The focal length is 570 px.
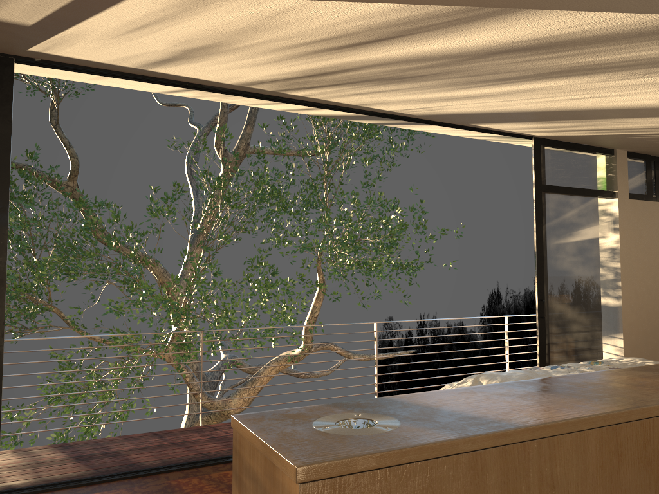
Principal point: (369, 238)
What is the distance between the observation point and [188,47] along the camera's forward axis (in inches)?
111

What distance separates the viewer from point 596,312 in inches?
214

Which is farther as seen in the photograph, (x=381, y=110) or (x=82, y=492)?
(x=381, y=110)

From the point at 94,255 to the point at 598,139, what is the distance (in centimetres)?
603

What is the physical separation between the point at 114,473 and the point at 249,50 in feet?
8.73

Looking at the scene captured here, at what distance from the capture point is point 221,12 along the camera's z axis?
7.24 feet

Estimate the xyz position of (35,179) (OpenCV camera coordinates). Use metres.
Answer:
(-4.86, -0.86, 8.27)

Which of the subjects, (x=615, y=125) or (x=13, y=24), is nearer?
(x=13, y=24)

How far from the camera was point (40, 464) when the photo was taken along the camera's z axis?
367 cm

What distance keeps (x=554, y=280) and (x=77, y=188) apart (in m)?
9.16

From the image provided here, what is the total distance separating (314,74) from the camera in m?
3.21

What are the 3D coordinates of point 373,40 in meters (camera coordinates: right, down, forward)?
(0.02, -0.85, 2.45)

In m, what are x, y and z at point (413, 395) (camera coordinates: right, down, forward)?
(0.09, 0.31, 1.12)

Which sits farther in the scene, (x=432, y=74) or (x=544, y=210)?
(x=544, y=210)

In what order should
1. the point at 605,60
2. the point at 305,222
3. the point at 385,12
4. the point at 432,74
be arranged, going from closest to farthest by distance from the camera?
the point at 385,12 → the point at 605,60 → the point at 432,74 → the point at 305,222

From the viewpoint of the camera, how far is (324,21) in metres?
2.23

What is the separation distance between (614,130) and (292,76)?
2633 millimetres

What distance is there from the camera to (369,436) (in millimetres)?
836

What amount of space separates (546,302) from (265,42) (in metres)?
3.60

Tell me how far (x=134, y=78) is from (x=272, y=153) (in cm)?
923

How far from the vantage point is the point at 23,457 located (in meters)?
3.83

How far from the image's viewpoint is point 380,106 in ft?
13.6

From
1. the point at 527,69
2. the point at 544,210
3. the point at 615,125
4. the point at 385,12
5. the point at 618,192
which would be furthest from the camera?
the point at 618,192
